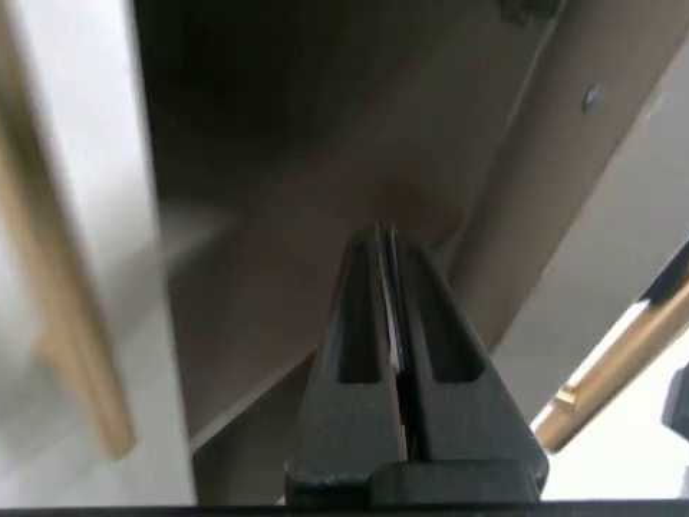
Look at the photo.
Measured from the camera, the spot at 416,178 is 0.553 metres away.
Checking the spot at 227,341 against the spot at 20,173, the farther from the camera turns out to be the spot at 227,341.
Comparing the spot at 181,318 with the spot at 312,164, the object at greater depth is the spot at 312,164.
A straight line from the spot at 312,164 to the spot at 416,178 would be 0.134 metres long.
Between the spot at 246,114 and the spot at 218,308, the object deeper in the scene is the spot at 246,114.
The actual distance between the spot at 227,341 and the spot at 218,308 is close to 0.035 metres.
